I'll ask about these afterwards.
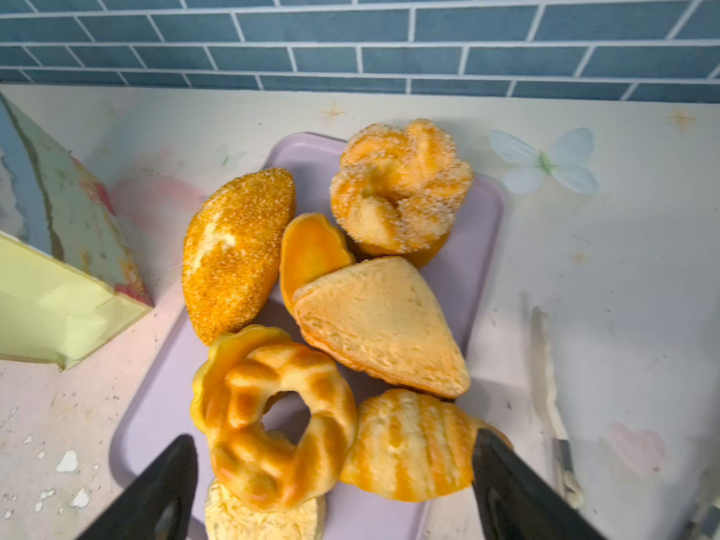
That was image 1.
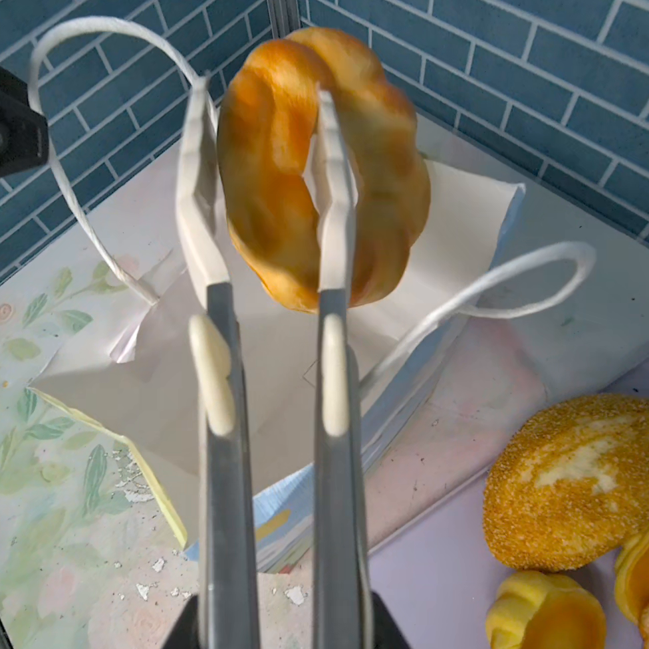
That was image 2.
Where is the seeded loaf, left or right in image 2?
Right.
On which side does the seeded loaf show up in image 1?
Left.
